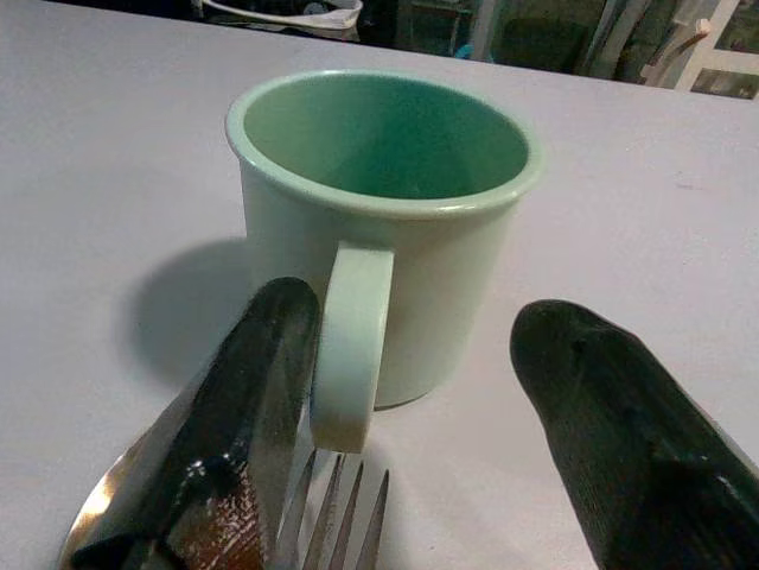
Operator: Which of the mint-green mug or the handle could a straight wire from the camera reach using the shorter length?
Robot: The handle.
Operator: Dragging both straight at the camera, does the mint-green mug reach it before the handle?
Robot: No.
